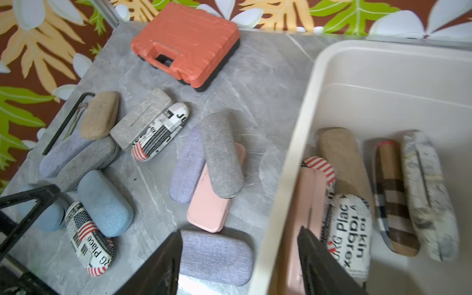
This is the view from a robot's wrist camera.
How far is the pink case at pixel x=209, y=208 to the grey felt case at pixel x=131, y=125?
Approximately 27.1 centimeters.

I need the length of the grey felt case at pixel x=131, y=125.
Roughly 15.9 centimeters at its longest.

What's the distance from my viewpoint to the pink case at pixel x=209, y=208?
30.3 centimeters or so.

